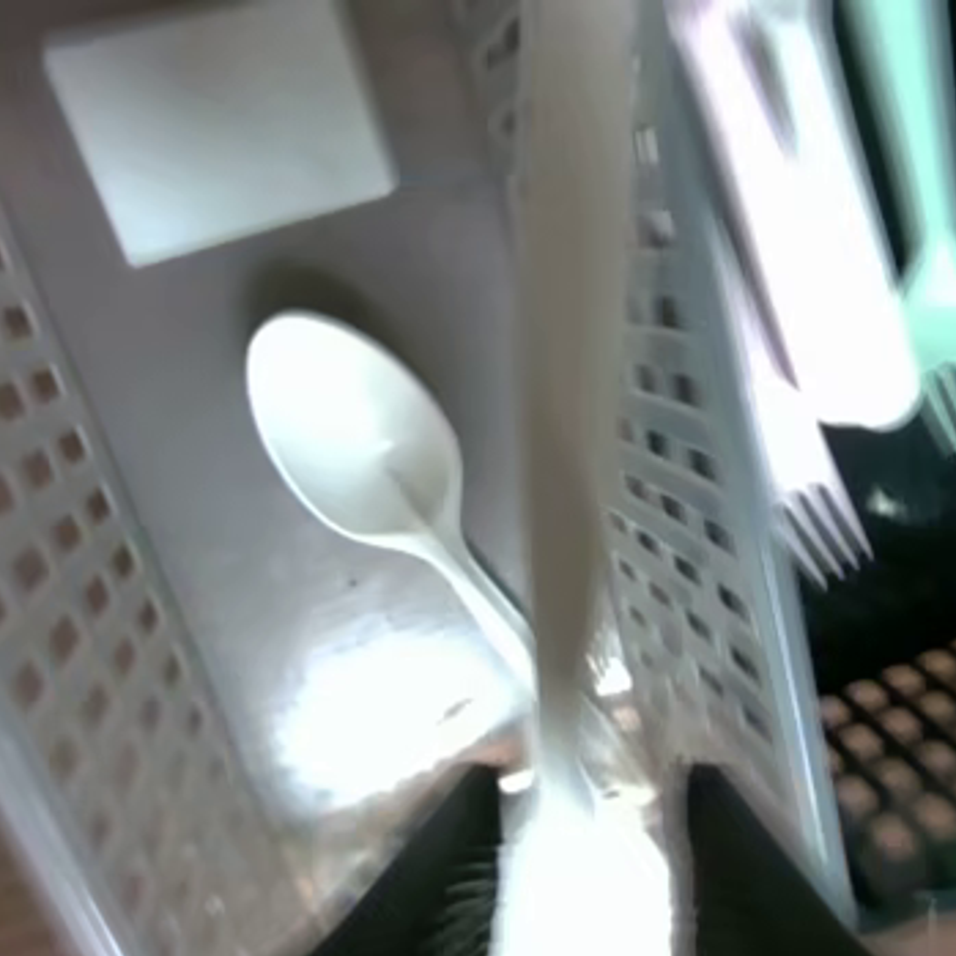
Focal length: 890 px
Depth to the spoon, please. A rough figure will do. -> 211 mm
Relative to my fingertips, how far to the side is the spoon? A rough figure will do. -> Left: 54 mm
Figure out the distance from the fingertips to the fork @ [899, 45]. A rough figure will do. -> 204 mm
